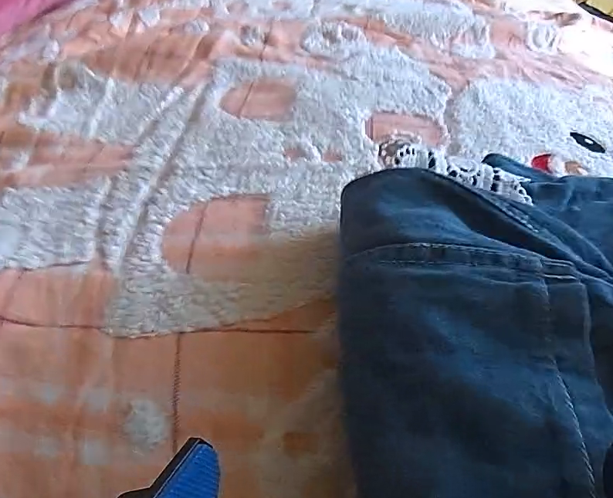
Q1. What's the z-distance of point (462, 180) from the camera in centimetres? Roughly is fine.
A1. 18 centimetres

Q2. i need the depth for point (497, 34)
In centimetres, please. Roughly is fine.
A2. 45 centimetres

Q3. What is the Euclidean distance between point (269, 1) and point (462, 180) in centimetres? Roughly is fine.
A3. 36 centimetres

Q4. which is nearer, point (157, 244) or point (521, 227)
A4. point (521, 227)

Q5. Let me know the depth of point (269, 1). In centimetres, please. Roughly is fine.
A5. 44 centimetres

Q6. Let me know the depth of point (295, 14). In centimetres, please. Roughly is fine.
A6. 42 centimetres

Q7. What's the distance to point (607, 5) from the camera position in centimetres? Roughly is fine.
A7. 131 centimetres

